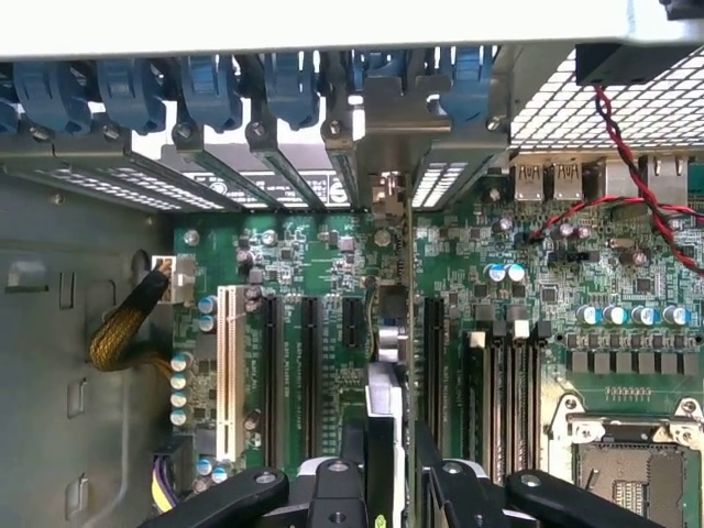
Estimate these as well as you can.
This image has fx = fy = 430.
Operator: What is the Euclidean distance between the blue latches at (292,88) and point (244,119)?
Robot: Approximately 2.1 centimeters
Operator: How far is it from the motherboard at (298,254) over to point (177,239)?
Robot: Approximately 6.5 centimeters
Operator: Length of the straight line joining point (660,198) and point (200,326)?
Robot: Approximately 22.1 centimeters
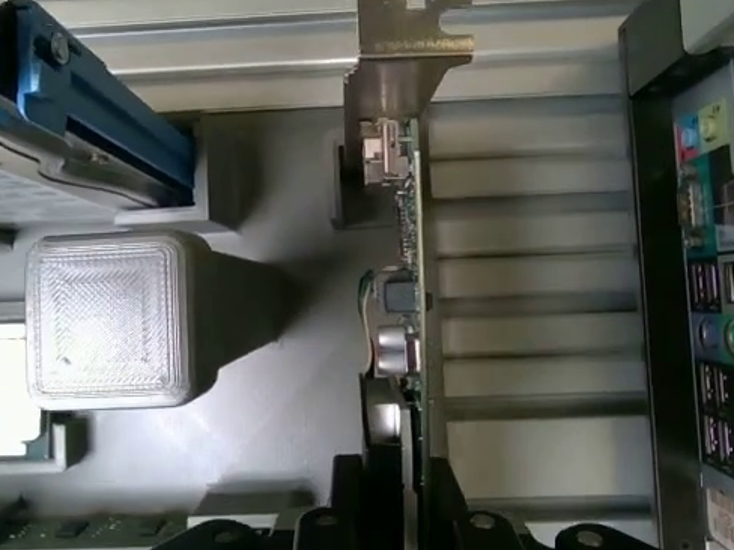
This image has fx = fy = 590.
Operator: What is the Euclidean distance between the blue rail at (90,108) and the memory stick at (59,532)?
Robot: Approximately 16.5 centimeters
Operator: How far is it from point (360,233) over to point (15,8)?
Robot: Approximately 14.8 centimeters
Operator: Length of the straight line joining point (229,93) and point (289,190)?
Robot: Approximately 5.0 centimeters
